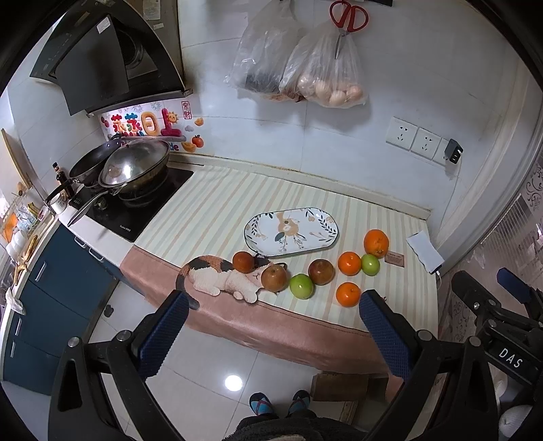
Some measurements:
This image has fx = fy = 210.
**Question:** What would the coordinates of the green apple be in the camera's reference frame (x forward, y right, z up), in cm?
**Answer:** [47.2, 6.5, -13.0]

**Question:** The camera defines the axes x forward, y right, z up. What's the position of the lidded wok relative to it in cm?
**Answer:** [58.4, -47.7, 22.3]

